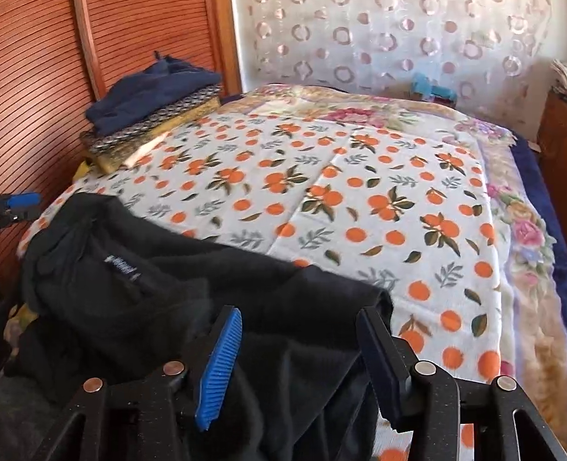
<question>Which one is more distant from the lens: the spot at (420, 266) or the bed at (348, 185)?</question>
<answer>The bed at (348, 185)</answer>
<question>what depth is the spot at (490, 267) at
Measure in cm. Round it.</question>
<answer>22 centimeters</answer>
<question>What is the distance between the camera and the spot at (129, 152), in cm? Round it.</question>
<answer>43 centimeters</answer>
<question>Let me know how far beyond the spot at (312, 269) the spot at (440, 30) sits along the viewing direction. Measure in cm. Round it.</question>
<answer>109 centimeters</answer>
